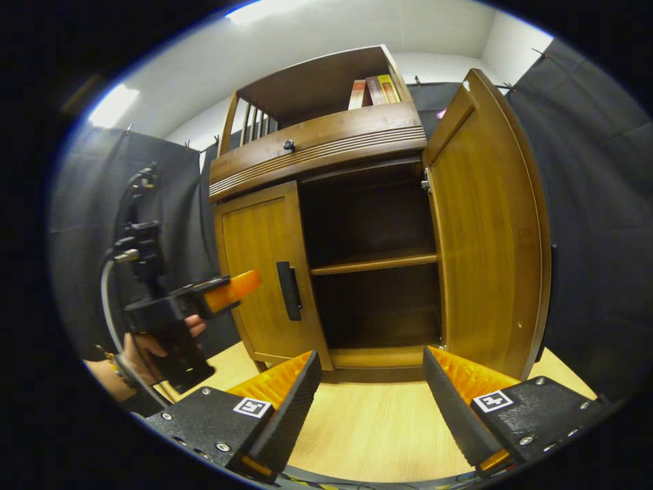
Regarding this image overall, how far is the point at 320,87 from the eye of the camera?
680 millimetres

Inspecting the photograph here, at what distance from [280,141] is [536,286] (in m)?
0.56

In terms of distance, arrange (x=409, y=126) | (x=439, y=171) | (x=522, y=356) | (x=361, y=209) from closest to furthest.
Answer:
(x=522, y=356), (x=439, y=171), (x=409, y=126), (x=361, y=209)

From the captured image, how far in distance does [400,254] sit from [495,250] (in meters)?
0.34

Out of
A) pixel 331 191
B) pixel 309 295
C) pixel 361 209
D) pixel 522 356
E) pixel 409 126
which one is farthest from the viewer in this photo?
pixel 361 209

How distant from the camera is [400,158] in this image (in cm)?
39.7

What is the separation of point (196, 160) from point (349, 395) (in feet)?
5.44

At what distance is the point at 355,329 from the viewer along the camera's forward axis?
2.250ft

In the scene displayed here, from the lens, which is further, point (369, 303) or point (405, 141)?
point (369, 303)

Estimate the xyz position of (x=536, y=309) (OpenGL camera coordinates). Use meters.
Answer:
(0.135, -0.049, -0.086)

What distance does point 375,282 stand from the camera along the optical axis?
777 mm

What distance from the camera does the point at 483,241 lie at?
0.18 meters

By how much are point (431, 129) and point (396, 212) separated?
54.4 cm

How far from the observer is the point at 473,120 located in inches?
5.19

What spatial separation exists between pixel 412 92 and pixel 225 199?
1.10 m

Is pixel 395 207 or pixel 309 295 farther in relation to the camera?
pixel 395 207

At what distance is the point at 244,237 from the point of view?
0.53m

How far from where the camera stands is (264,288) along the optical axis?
20.53 inches

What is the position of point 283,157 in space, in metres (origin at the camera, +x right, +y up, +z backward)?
(-0.109, 0.233, -0.473)

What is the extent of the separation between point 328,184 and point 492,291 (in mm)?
460

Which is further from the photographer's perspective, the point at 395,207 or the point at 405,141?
the point at 395,207

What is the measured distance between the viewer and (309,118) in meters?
0.92

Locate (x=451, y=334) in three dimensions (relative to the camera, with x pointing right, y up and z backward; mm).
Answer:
(223, -188, -317)
